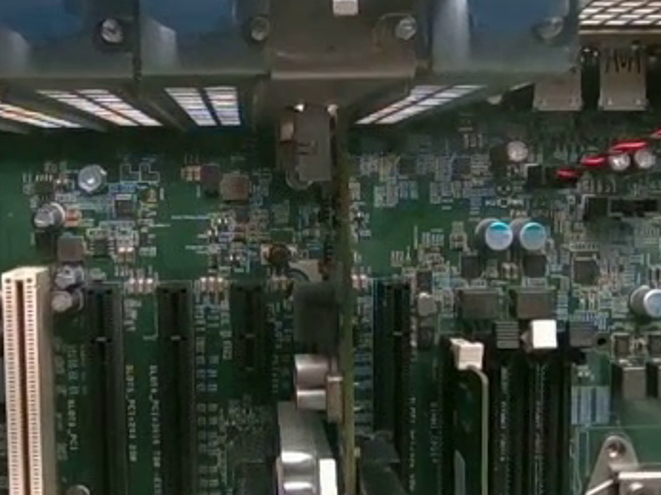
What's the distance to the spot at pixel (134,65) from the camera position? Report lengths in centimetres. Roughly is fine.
10 cm
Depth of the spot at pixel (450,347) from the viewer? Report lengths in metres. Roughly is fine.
0.21 m
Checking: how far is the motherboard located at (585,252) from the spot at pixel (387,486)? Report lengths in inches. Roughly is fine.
5 in
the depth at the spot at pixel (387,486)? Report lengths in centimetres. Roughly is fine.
13 cm
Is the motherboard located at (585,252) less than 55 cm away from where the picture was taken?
yes
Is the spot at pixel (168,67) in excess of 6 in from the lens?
no
